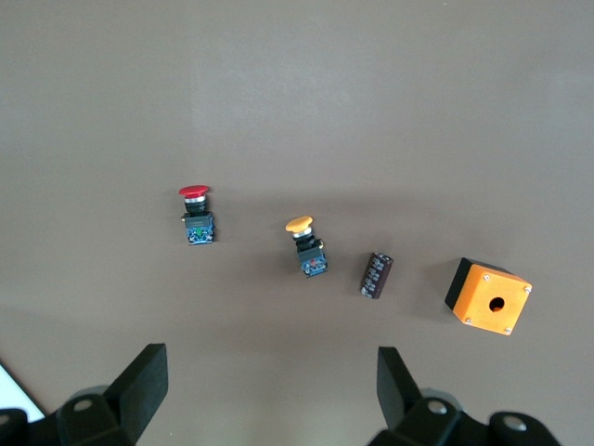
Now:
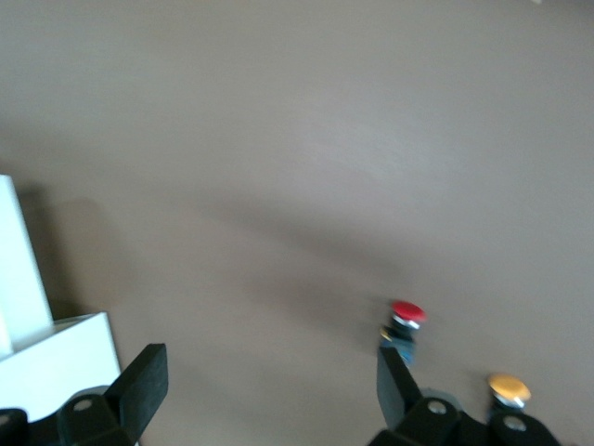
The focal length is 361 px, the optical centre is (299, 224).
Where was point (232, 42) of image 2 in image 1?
out of view
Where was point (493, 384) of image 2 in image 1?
[287, 226]
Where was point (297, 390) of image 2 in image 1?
[144, 297]
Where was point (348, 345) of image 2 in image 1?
[167, 241]
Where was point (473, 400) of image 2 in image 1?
[285, 247]
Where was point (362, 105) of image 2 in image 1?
[81, 20]
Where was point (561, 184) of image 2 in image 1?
[274, 34]
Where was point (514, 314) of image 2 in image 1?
[285, 162]
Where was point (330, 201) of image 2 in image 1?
[95, 120]
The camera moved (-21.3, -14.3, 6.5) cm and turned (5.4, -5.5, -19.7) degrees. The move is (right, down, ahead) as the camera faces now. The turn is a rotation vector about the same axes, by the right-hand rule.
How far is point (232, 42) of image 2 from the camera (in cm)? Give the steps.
Match in image 1: out of view, so can't triangulate
Depth by eye ≈ 44.9 cm
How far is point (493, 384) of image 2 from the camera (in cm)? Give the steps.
Match in image 1: (287, 226)
Lens distortion: small
Without the rotation = (287, 226) rotated by (-5.4, 5.5, 19.7) degrees = (315, 261)
Parallax in x = 315 - 493 = -178 px
Pixels from centre = 315 - 299 = 16 px
Depth = (focal length * move right - pixels from centre * move ahead) / parallax = (361 * (-21.3) - 16 * 6.5) / (-178) = (-7689.3 - 104) / (-178) = -7793.3 / (-178) = 43.8 cm
